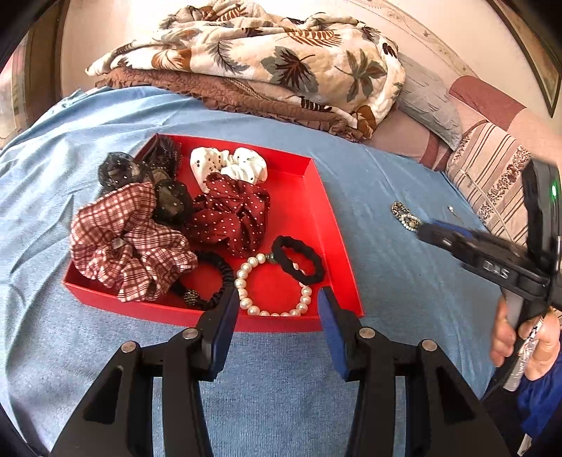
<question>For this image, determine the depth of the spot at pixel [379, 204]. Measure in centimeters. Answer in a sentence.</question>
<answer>The depth of the spot at pixel [379, 204] is 34.8 centimeters.</answer>
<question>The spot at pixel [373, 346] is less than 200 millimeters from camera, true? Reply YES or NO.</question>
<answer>YES.</answer>
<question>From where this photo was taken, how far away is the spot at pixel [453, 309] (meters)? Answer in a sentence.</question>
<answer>The spot at pixel [453, 309] lies at roughly 0.231 meters from the camera.</answer>
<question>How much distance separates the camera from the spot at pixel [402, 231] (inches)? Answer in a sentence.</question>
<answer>The spot at pixel [402, 231] sits 12.5 inches from the camera.</answer>
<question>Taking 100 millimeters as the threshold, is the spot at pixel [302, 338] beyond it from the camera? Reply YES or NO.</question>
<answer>YES.</answer>
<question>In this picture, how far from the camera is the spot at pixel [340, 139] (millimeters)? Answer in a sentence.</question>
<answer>The spot at pixel [340, 139] is at a depth of 508 millimeters.</answer>
